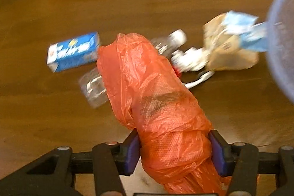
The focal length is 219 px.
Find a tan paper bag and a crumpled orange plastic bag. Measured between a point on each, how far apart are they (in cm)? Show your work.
Tan paper bag: pixel (229, 46), depth ≈ 39.6 cm
Crumpled orange plastic bag: pixel (158, 96), depth ≈ 14.4 cm
Difference in the image plane ≈ 13.2 cm
Depth difference = 39.6 - 14.4 = 25.2 cm
Total distance = √(difference in the image plane² + depth difference²) = √(13.2² + 25.2²) = 28.4 cm
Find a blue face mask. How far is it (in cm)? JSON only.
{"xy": [247, 28], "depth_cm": 38.1}
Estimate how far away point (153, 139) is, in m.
0.13
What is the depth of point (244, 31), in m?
0.38
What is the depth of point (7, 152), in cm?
34.0
